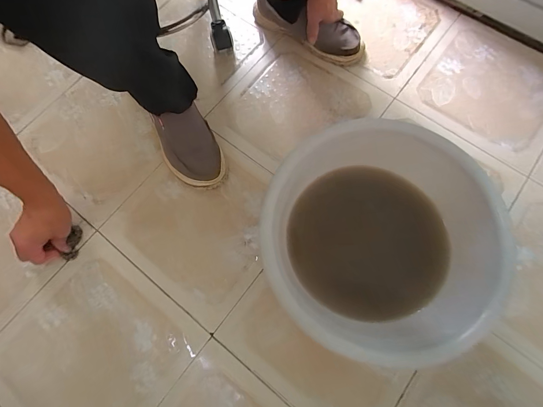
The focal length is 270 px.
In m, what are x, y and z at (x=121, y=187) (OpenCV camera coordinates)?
(-0.308, -0.032, 0.557)

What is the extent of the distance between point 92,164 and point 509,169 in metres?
0.851

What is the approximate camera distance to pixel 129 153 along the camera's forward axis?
579 mm

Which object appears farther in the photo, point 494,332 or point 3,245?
point 3,245

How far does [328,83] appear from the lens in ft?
1.996

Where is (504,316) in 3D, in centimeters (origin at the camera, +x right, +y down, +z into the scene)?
(39.1, 18.9, 45.4)

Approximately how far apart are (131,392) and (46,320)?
0.206m

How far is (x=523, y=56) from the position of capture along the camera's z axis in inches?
23.59

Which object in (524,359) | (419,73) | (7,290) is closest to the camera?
(524,359)

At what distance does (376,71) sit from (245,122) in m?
0.316

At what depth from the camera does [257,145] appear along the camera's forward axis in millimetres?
574

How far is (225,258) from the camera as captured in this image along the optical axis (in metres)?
0.507

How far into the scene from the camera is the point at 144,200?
0.545m

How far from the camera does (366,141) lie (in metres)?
0.547

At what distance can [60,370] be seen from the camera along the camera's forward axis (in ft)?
1.530

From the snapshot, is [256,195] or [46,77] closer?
[256,195]

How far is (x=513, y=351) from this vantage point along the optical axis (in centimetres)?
44.5

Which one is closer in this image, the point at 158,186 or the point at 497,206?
the point at 497,206

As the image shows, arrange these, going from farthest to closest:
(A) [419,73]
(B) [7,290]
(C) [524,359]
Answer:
(A) [419,73] > (B) [7,290] > (C) [524,359]

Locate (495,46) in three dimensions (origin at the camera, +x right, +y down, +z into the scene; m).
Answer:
(0.498, -0.349, 0.602)

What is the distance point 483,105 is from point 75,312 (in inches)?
35.44

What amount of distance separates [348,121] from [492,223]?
31.6cm

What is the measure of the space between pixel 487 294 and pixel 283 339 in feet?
1.035
